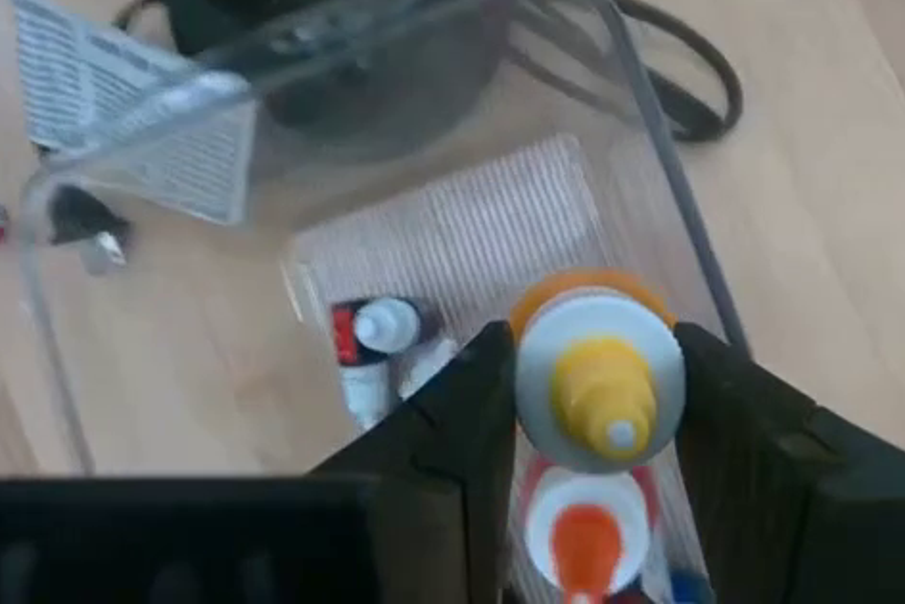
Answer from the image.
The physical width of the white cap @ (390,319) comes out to 2.3 cm.
